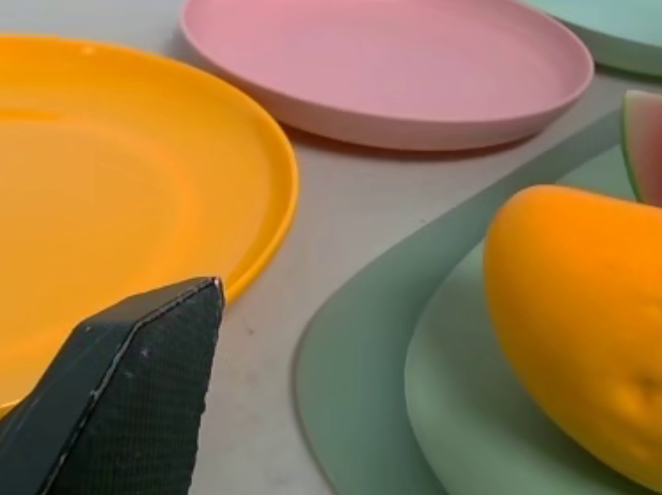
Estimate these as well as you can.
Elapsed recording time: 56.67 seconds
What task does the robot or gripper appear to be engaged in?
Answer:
It appears to be sorting or moving toy-like food items among plates.
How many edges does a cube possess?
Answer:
Twelve edges
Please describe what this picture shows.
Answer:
A dark gripper finger extends over a pale surface holding several colourful plates, with a yellow-orange fruit and part of what looks like a watermelon slice on the green dishware at the right.
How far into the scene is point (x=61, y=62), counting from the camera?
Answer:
11.2 in.
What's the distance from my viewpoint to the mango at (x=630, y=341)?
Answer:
4.9 in.
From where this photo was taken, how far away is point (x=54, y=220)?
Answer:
8.7 in.
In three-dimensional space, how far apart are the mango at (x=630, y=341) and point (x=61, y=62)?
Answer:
9.7 in.
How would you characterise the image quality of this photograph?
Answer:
Evenly lit but somewhat soft
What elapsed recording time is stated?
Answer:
56.67 seconds
